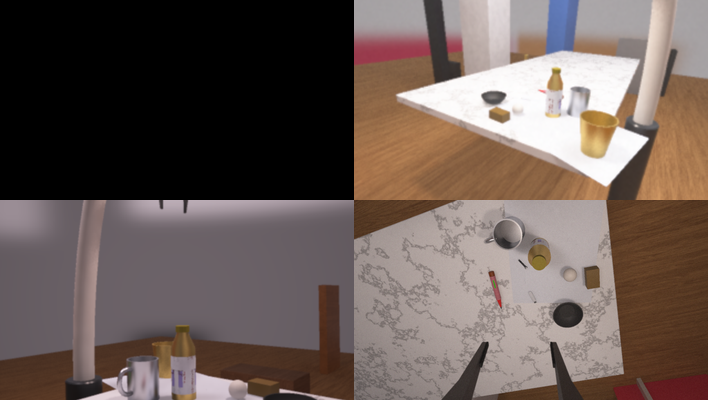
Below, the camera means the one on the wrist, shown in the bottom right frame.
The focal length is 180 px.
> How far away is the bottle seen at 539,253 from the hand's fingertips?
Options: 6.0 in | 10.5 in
10.5 in
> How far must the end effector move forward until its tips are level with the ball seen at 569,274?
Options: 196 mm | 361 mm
361 mm
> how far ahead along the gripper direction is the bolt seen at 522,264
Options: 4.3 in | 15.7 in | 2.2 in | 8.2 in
15.7 in
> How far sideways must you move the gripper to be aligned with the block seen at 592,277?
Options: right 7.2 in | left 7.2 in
right 7.2 in
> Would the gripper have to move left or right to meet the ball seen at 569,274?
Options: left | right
right
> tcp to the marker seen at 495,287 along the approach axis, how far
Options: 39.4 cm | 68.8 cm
39.4 cm
